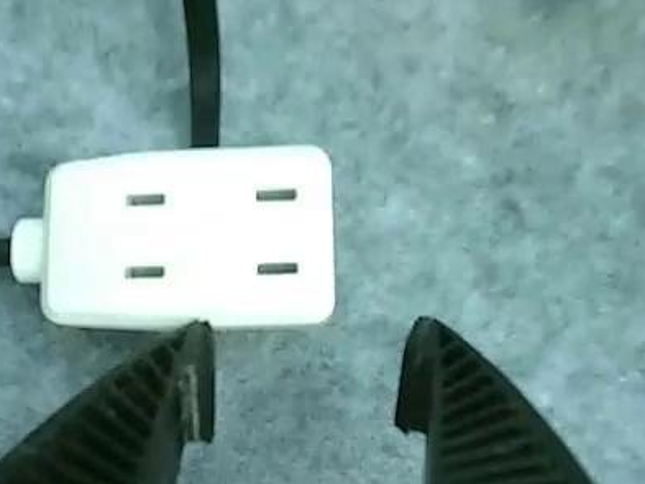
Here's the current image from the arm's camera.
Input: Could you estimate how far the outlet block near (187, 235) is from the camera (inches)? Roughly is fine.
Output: 5 inches
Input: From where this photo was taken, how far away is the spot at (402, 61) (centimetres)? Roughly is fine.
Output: 14 centimetres
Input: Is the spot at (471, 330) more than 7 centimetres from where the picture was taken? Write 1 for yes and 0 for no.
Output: 1
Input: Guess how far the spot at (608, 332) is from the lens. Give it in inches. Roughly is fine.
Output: 6 inches
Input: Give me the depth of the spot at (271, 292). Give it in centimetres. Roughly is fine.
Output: 13 centimetres
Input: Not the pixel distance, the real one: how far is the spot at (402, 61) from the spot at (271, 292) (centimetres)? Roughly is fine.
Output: 5 centimetres
